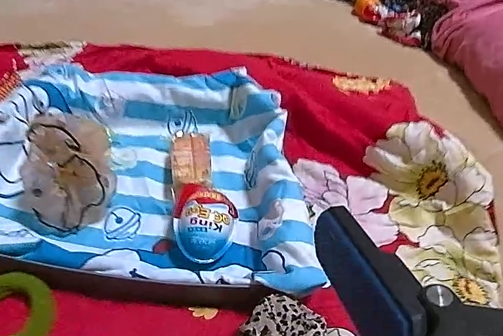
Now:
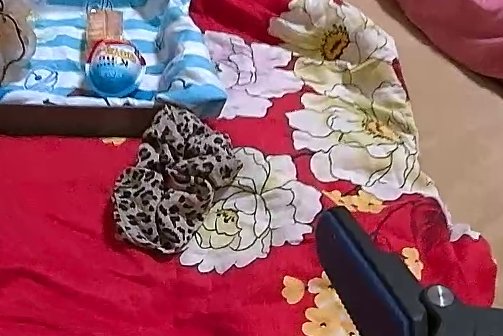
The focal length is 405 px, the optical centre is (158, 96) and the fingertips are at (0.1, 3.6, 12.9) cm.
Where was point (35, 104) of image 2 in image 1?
[121, 275]
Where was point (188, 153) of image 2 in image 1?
out of view
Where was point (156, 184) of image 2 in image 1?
out of view
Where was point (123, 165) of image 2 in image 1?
out of view
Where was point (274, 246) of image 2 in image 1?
out of view
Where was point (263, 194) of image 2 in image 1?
out of view
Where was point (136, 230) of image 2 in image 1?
out of view
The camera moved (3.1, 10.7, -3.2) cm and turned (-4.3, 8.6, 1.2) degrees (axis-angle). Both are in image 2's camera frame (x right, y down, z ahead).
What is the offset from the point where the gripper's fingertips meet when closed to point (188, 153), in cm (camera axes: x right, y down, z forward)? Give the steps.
Match in image 1: out of view, so can't triangulate
Depth by eye ≈ 27.5 cm
Right of the camera = (x - centre x) * depth / focal length = (188 - 158) * 27.5 / 405 = 2.0 cm
Down from the camera = (y - centre y) * depth / focal length = (153 - 96) * 27.5 / 405 = 3.9 cm
From the fingertips = (right, down, depth) - fingertips = (2.0, 3.9, 27.5) - (0.1, 3.6, 12.9) = (1.9, 0.3, 14.6) cm
Would closing now pinch that exact spot? no
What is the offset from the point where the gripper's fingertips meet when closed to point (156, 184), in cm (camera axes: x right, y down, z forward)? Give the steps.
Match in image 1: out of view, so can't triangulate
Depth by eye ≈ 24.6 cm
Right of the camera ≈ -0.1 cm
Down from the camera ≈ 5.5 cm
From the fingertips = (right, down, depth) - fingertips = (-0.1, 5.5, 24.6) - (0.1, 3.6, 12.9) = (-0.2, 1.9, 11.7) cm
Would closing now pinch that exact spot? no
